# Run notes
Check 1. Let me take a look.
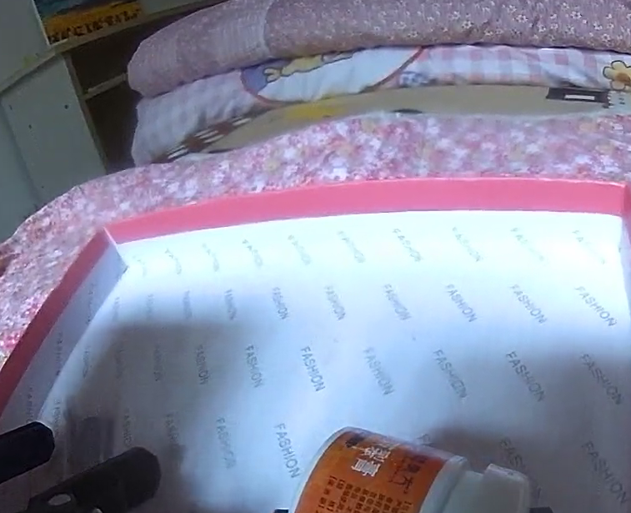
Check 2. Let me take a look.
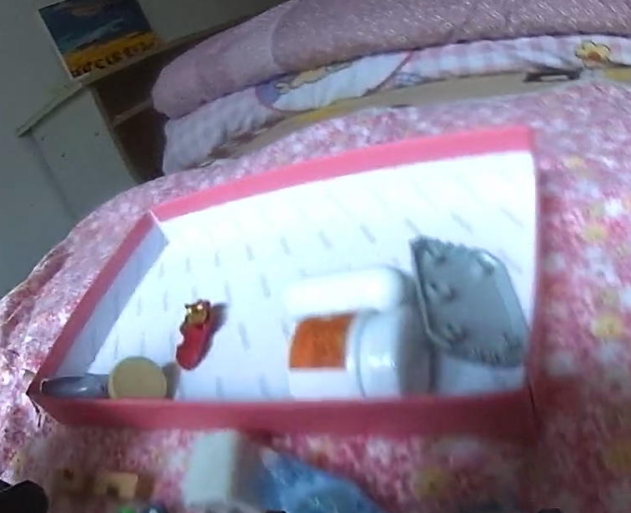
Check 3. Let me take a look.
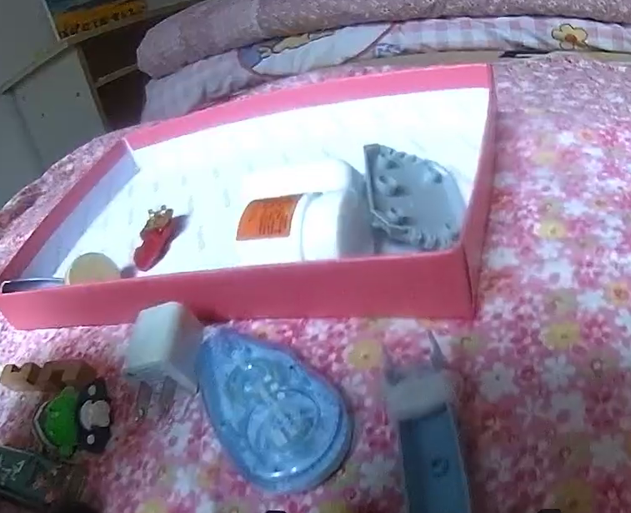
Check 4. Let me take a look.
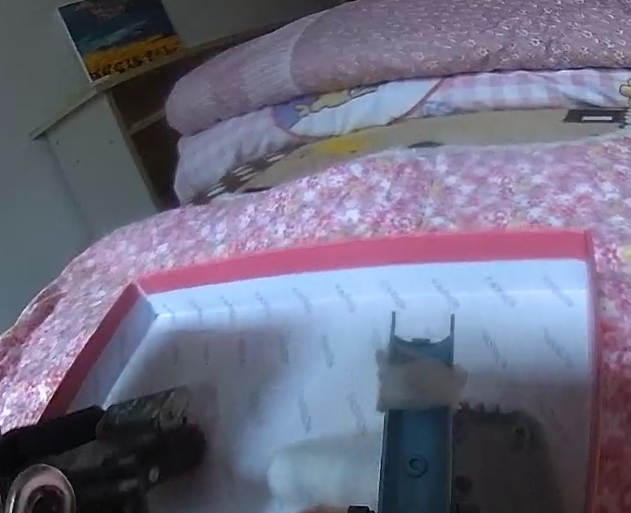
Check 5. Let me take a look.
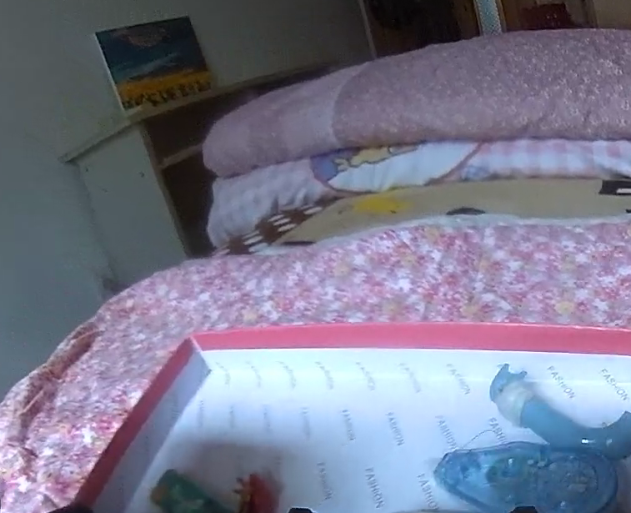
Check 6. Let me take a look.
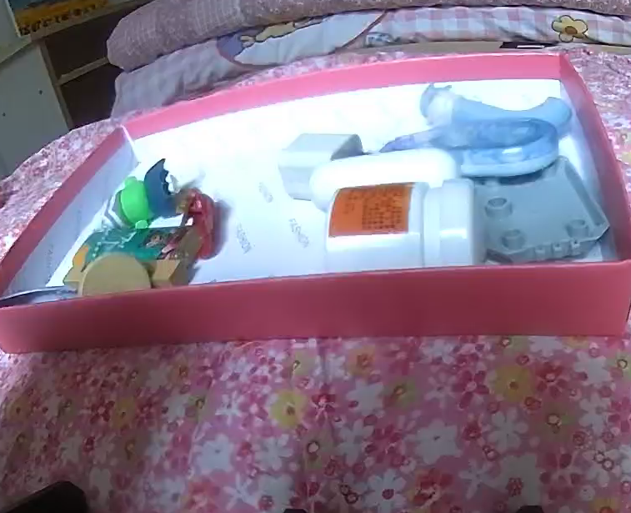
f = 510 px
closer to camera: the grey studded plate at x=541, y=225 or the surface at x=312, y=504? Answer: The surface at x=312, y=504.
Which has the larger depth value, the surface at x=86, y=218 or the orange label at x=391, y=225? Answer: The surface at x=86, y=218.
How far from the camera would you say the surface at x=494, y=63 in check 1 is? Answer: ~24.3 inches.
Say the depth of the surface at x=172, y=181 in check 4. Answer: ~59.3 inches.
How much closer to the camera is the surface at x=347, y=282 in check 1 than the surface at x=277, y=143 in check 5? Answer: 24.4 inches.
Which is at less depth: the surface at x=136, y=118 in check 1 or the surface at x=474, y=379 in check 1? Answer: The surface at x=474, y=379 in check 1.
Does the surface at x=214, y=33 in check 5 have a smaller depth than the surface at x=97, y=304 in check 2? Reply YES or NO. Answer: NO.
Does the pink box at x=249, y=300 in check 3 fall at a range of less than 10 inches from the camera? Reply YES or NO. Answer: YES.
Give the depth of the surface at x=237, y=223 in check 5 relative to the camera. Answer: ~36.4 inches.
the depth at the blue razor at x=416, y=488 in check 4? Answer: ~4.1 inches.
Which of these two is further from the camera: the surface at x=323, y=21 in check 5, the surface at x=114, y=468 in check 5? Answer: The surface at x=323, y=21 in check 5.
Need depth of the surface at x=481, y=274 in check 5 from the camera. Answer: ~15.4 inches.
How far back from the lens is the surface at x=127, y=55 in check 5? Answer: ~68.9 inches.
